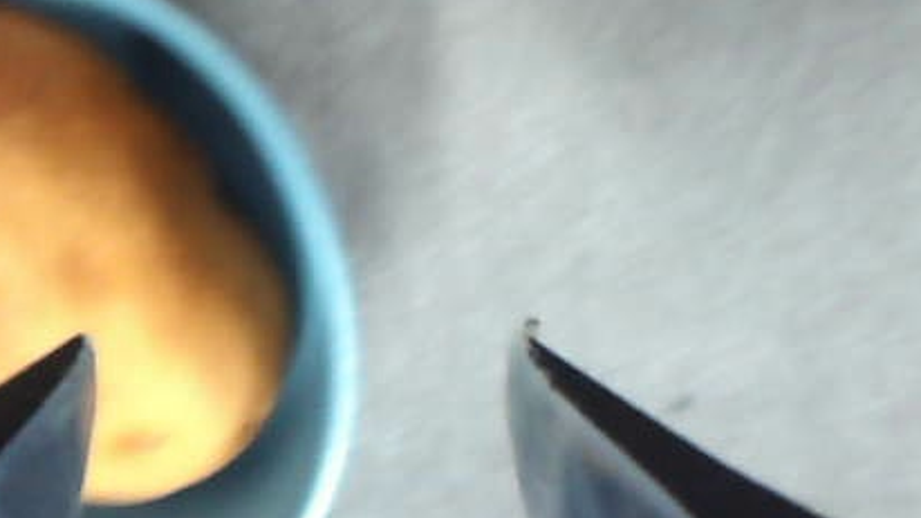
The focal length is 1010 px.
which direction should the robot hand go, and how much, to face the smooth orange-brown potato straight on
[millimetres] 45 mm left, then 13 mm up
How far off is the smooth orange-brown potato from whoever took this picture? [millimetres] 149 mm
